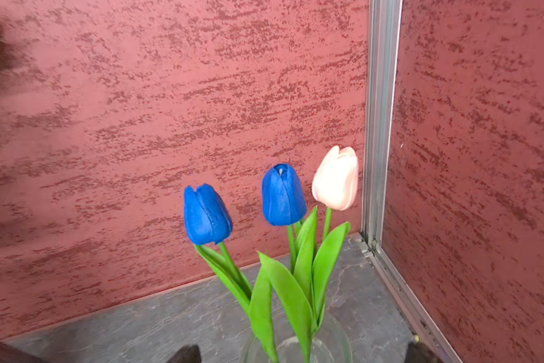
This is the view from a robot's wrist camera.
> gripper aperture needed for the blue tulip at (208, 220)? (Unit: mm)
30 millimetres
